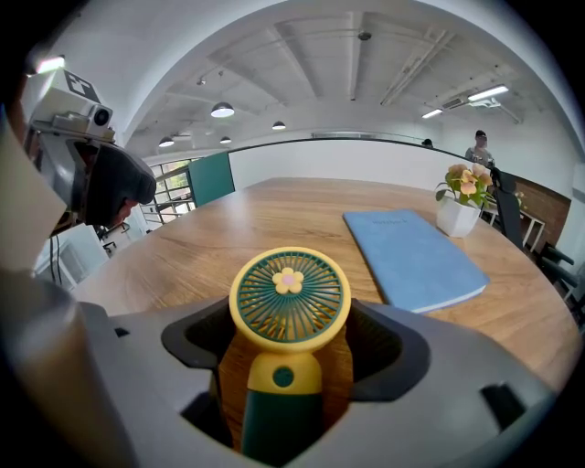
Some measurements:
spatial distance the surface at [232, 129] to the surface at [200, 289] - 7519mm
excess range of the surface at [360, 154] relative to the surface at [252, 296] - 551mm
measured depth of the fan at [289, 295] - 95mm
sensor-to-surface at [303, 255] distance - 115mm
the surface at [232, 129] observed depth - 5240mm
